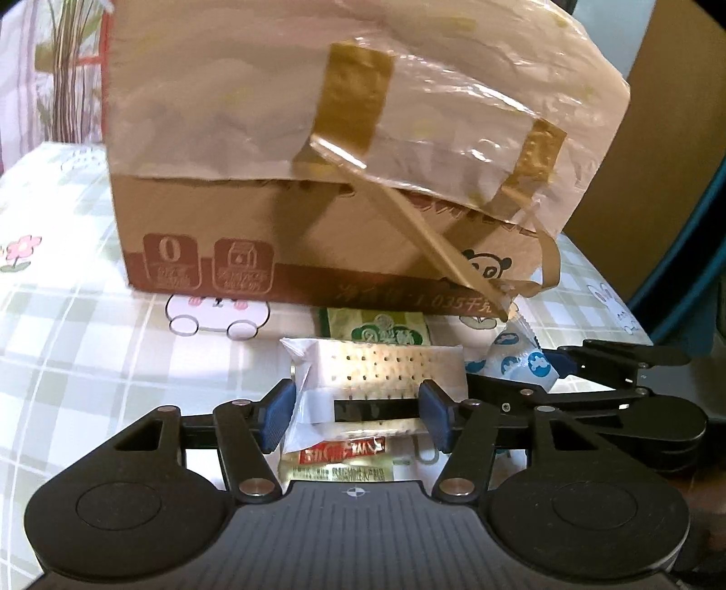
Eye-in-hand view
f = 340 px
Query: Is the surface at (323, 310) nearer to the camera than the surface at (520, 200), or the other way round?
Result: surface at (520, 200)
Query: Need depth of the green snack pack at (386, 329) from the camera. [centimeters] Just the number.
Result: 20.9
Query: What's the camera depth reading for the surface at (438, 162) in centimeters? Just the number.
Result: 15.7
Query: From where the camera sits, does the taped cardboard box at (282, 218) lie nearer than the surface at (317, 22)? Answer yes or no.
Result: No
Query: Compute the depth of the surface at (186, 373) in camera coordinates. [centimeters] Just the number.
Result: 16.9
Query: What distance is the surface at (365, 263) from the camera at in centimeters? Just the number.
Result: 20.3
